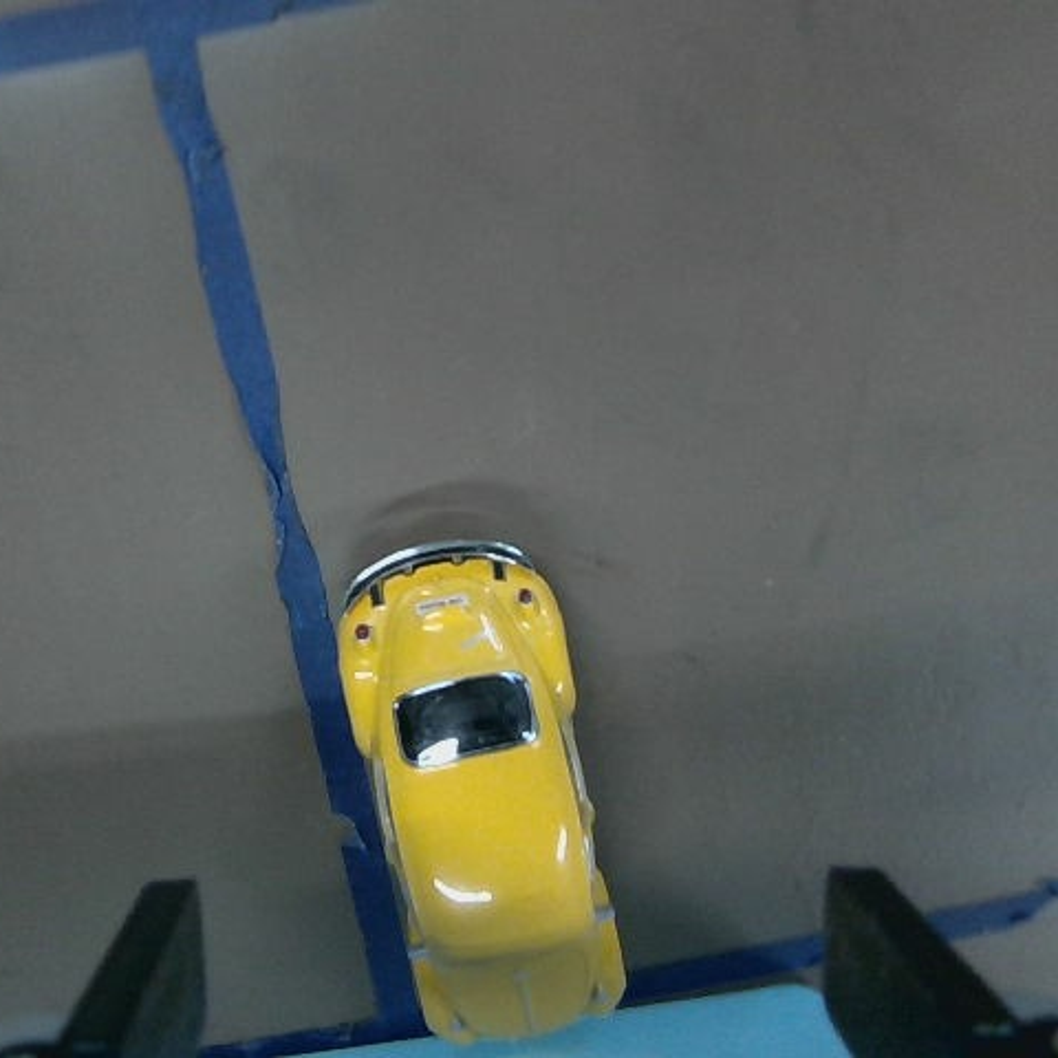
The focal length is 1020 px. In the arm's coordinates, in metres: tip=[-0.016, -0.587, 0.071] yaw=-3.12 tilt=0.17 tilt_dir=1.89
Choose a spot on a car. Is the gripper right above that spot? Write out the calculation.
Car: pixel (452, 640)
Spot straight below the gripper: (482, 781)
Offset right in the image ≈ -0.004 m
Offset up in the image ≈ 0.024 m
Image right, in the arm's axes = (cos(yaw), sin(yaw)) = (cos(-3.12), sin(-3.12)) = (-1.000, -0.022)
Image up, in the arm's axes = (-sin(yaw), cos(yaw)) = (0.022, -1.000)
Move = offset right × image right + offset up × image up = -0.004 × (-1.000, -0.022) + 0.024 × (0.022, -1.000) = (0.005, -0.024) m
Target = tip + move = (-0.016, -0.587) + (0.005, -0.024) = (-0.011, -0.611) m
Length of the move = √(0.005² + (-0.024)²) = 0.025 m
Lined up (within 0.02 m)? 0.025 ≥ 0.02, so no
